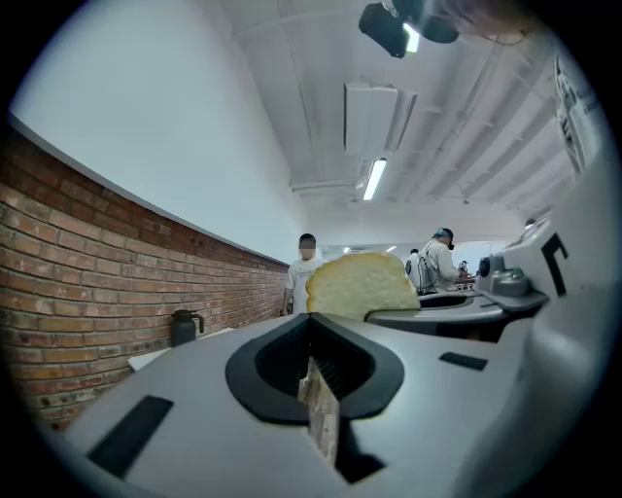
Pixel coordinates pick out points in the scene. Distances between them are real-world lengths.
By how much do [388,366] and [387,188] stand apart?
13.200 ft

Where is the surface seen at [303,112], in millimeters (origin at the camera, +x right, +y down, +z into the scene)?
(-77, -1711, 1479)

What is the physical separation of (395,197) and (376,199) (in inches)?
20.52

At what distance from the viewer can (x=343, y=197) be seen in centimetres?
334.5

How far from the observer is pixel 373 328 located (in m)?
0.08

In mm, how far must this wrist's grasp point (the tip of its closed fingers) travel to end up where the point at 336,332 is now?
33

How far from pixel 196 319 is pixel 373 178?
2908 mm

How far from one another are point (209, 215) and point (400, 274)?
0.92 meters

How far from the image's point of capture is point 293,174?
2590mm

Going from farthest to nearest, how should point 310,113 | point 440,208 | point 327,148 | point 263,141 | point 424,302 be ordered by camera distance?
point 440,208 > point 327,148 > point 310,113 > point 263,141 > point 424,302

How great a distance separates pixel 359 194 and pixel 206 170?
2859 mm

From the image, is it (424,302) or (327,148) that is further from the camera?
(327,148)

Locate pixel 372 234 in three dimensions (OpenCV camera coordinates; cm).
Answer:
(168.0, -30.6, 372.1)

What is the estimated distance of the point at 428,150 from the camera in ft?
6.59

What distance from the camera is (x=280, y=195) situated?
6.324ft

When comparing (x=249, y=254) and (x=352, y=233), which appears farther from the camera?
(x=352, y=233)

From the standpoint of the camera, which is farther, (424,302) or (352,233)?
(352,233)

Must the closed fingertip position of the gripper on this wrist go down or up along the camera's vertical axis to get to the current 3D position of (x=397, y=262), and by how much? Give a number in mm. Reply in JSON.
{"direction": "up", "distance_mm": 38}

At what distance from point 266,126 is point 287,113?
371 mm

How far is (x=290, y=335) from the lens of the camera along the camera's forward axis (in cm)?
8.3

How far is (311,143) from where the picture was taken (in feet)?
6.47

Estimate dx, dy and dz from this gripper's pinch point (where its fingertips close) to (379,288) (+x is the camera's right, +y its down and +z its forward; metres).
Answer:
(0.056, -0.015, 0.014)

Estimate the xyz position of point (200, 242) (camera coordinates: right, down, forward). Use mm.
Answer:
(-694, -23, 807)

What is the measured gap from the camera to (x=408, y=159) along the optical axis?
232.1 cm

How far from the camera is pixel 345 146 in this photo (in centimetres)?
161.7

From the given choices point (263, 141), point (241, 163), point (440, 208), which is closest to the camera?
point (241, 163)

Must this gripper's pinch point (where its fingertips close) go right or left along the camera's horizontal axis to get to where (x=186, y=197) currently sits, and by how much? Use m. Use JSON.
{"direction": "left", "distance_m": 0.609}
